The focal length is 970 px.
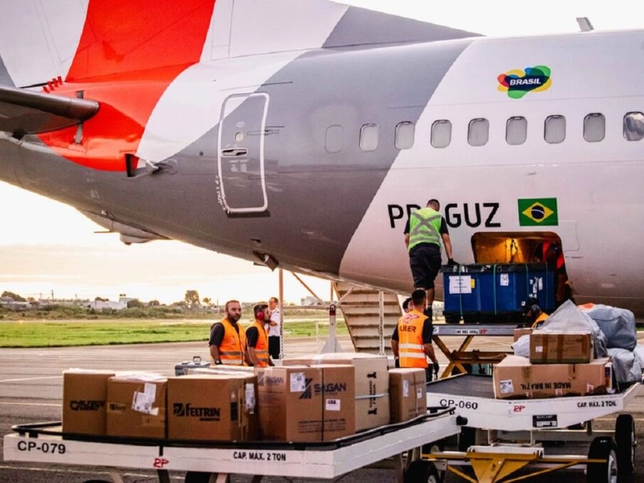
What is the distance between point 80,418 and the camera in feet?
18.9

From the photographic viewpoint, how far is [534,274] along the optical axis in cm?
1083

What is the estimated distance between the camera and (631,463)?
9173mm

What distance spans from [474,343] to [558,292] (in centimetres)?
1844

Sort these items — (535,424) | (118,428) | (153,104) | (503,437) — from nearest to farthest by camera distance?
(118,428) → (535,424) → (503,437) → (153,104)

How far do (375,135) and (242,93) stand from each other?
2.15m

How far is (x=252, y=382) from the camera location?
571 centimetres

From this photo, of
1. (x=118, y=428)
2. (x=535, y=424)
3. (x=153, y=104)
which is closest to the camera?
(x=118, y=428)

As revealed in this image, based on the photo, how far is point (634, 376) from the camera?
8.86m

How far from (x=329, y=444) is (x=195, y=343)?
1408 inches

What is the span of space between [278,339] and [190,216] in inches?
224

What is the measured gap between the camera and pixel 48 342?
42.4m

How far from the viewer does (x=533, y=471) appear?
8774mm

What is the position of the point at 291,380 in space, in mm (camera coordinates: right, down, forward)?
(-172, 787, 5502)

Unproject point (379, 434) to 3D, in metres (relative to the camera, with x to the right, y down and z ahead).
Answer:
(0.34, 1.14, 5.74)

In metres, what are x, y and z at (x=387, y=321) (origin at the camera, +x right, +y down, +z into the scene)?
(1.34, 1.64, 20.01)

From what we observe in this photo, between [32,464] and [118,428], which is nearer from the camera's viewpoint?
[118,428]

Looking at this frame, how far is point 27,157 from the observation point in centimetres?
1445

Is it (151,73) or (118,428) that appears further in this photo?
(151,73)

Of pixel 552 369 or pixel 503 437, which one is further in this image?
pixel 503 437

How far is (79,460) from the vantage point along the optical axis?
5581 millimetres

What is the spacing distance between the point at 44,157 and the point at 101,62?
6.53 ft

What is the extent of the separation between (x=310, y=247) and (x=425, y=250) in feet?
6.47
